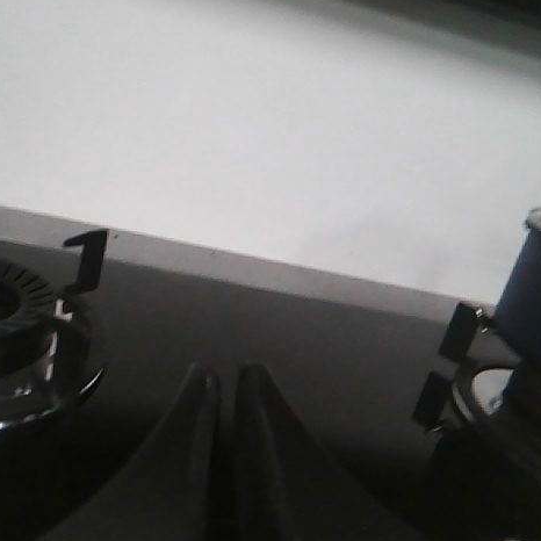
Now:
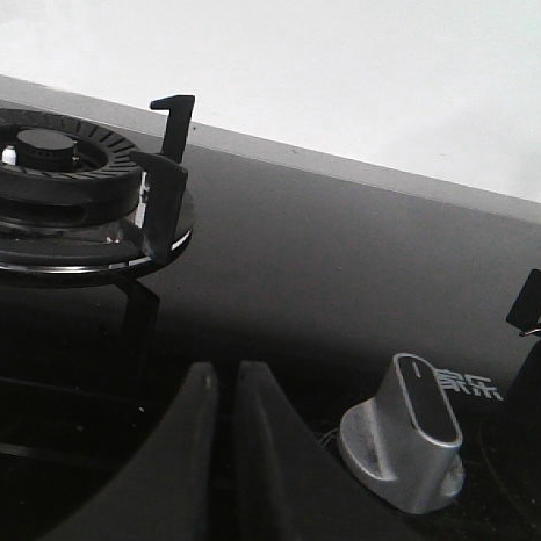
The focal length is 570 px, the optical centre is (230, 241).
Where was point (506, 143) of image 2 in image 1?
[406, 242]
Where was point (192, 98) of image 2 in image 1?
[104, 232]
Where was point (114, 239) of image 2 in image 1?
[24, 390]
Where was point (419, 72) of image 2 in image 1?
[324, 182]
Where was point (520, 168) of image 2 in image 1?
[420, 264]
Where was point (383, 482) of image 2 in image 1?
out of view
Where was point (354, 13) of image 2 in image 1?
[263, 132]
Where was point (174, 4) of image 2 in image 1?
[95, 124]
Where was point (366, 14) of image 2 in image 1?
[273, 132]
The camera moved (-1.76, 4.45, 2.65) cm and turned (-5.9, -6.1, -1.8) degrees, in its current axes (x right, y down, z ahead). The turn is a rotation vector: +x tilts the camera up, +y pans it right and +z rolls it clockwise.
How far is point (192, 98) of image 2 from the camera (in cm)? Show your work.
Match in image 1: (104, 232)
Lens distortion: small
Without the rotation = (104, 232) rotated by (5.9, 6.1, 1.8) degrees = (167, 171)
Shift in y = 171 - 98 = 73 px
Pixels from centre = 171 - 241 = -70 px
Depth = (focal length · move down - pixels from centre · move ahead) / shift = (570 · 4.45 - (-70) · 2.65) / 73 = (2536.5 - (-185.5)) / 73 = 2722 / 73 = 37.3 cm
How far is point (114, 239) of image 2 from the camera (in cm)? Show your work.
Match in image 1: (24, 390)
Lens distortion: small
Without the rotation = (24, 390) rotated by (5.9, 6.1, 1.8) degrees = (90, 320)
Shift in y = 320 - 239 = 81 px
Pixels from centre = 320 - 241 = 79 px
Depth = (focal length · move down - pixels from centre · move ahead) / shift = (570 · 4.45 - 79 · 2.65) / 81 = (2536.5 - 209.35) / 81 = 2327.15 / 81 = 28.7 cm
